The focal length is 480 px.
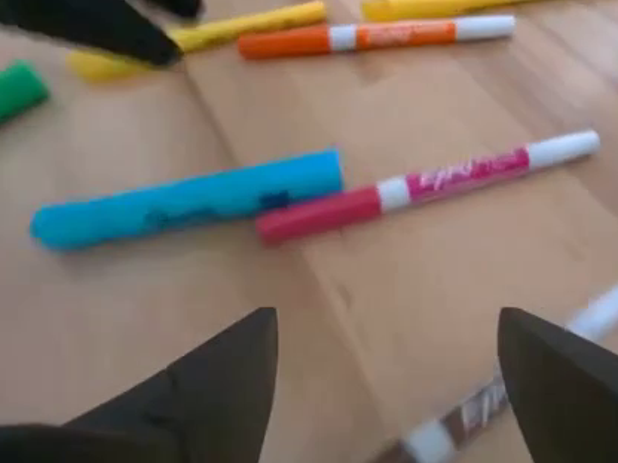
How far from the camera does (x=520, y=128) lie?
19.8 cm

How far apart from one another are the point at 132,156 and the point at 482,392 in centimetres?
17.5

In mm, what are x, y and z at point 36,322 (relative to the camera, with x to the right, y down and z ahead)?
(-98, 33, 181)

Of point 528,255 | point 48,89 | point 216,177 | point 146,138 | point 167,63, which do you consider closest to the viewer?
point 167,63

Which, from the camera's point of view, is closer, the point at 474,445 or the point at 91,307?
the point at 474,445

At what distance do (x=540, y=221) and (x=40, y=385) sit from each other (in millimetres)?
183

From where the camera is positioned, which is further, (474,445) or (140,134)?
(140,134)

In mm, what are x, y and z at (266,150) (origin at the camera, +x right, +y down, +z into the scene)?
(-18, -35, 212)

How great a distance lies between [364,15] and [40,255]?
7.54 inches

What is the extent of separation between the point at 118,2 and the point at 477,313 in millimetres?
134

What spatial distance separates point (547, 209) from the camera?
17.4 centimetres

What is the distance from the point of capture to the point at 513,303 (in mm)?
155

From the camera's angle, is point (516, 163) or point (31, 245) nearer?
point (516, 163)

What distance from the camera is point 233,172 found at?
0.186 meters

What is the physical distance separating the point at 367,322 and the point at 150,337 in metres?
0.075

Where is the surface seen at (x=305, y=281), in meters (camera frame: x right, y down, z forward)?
(-0.001, 0.018, 0.173)

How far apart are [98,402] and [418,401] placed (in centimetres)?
10.2

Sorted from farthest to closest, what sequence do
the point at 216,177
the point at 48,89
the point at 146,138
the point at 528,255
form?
the point at 48,89
the point at 146,138
the point at 216,177
the point at 528,255

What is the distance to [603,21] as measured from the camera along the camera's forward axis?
0.229 meters

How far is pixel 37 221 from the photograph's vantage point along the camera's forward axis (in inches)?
7.36

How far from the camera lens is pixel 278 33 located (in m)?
0.245

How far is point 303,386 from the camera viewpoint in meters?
0.151

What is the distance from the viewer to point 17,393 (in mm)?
166
